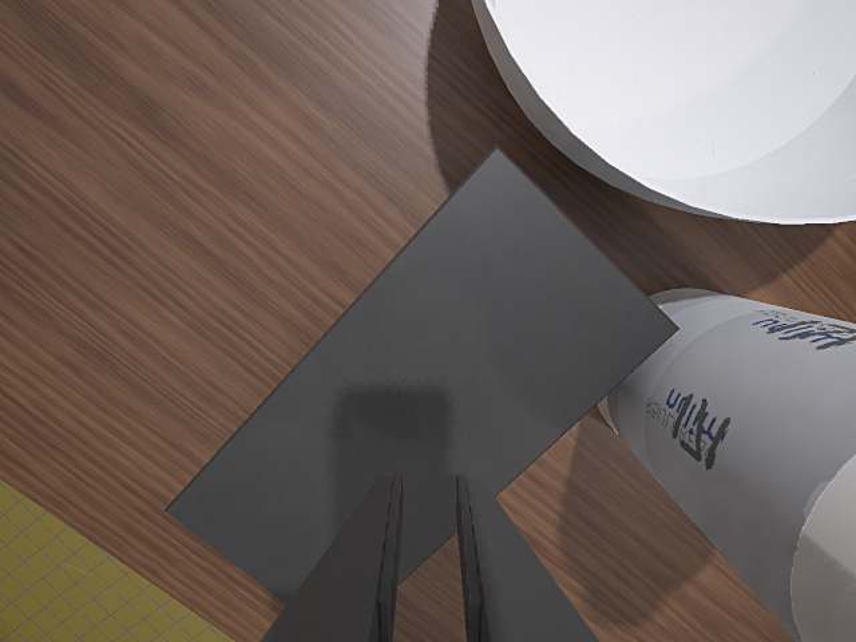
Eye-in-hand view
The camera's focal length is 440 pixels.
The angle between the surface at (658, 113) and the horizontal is 0°.
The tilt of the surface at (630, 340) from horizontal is 0°.
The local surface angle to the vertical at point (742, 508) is 0°.
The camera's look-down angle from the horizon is 78°.
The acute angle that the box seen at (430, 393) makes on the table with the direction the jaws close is 47°.
